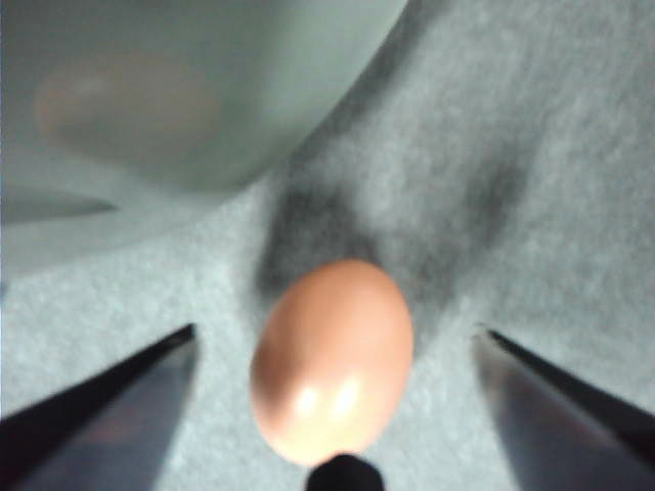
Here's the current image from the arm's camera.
hand-cam up/down offset from the gripper's centerline to the sage-green pot at (185, 92) ... up: 70 mm
the sage-green pot at (185, 92) observed depth ... 52 mm
the sage-green pot at (185, 92) lateral position vs fingertips ... left: 17 mm
fingertips → the brown-orange egg at (333, 360) ... 18 mm
